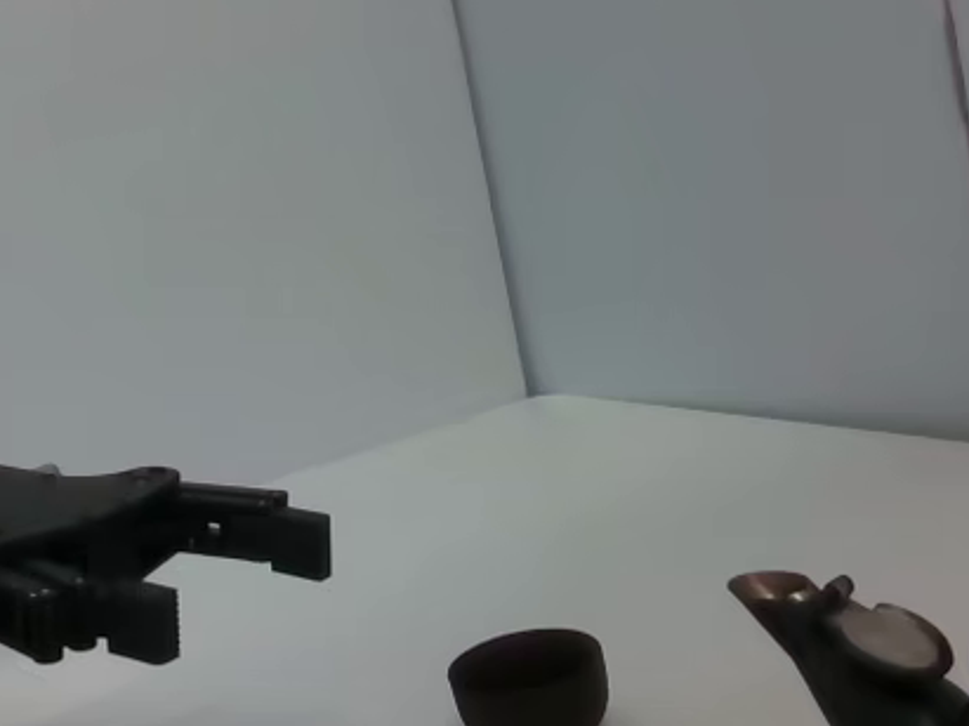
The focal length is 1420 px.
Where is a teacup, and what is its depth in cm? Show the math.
Position in the image: (529, 691)
Opposite edges: (458, 709), (607, 684)
Apparent size = √((607 - 458)² + (709 - 684)²) = 151 px
Actual size ≈ 4.8 cm
Depth = focal length · actual size / apparent size = 1420 · 4.8 / 151 = 45.1 cm
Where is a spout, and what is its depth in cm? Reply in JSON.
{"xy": [847, 651], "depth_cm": 28.8}
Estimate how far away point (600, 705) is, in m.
0.460
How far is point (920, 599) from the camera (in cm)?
52.6
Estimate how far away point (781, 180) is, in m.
0.760
